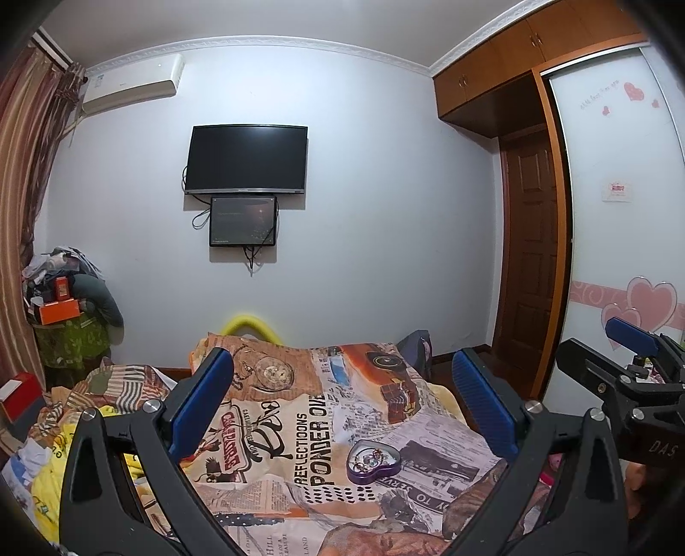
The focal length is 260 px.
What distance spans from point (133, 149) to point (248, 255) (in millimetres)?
1121

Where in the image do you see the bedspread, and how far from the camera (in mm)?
(300, 428), 497 mm

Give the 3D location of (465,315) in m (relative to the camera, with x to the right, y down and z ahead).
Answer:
(1.045, 0.344, 2.077)

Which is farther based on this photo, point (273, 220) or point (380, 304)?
point (380, 304)

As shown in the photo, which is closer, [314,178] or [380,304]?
[314,178]

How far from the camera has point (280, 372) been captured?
0.778 metres

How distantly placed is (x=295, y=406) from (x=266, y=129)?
1.482 metres

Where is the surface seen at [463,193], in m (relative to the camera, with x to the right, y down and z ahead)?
(0.983, -0.673, 1.919)

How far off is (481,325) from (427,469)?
2.118m

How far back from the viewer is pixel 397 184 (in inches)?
68.17

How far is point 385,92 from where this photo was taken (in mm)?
1619

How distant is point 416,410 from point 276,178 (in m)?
1.364

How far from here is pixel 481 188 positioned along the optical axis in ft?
6.489

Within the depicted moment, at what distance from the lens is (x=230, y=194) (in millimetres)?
1373

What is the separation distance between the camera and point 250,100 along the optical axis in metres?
1.358

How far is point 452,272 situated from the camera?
6.450 feet

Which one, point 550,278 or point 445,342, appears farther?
point 445,342

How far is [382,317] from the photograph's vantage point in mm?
1818
